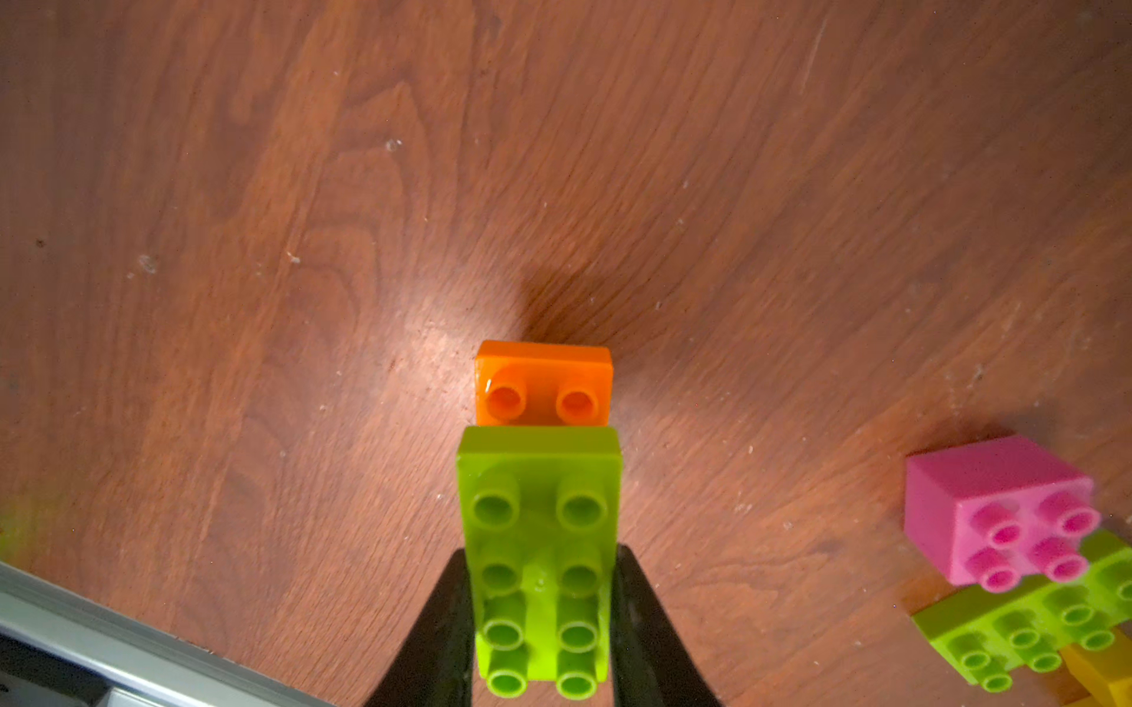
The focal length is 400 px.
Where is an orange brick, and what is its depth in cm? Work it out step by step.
Position in the image: (543, 383)
Edges: (475, 383), (612, 383)
Size in pixels = 612 - 475 = 137 px
Actual size ≈ 3.2 cm
Distance = focal length · actual size / size in pixels = 400 · 3.2 / 137 = 9.3 cm
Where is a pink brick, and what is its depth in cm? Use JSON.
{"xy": [998, 507], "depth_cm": 10.8}
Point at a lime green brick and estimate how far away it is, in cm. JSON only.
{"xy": [539, 551], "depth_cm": 7.9}
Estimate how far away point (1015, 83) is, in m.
0.092
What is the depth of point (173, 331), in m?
0.125
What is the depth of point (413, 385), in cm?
12.7
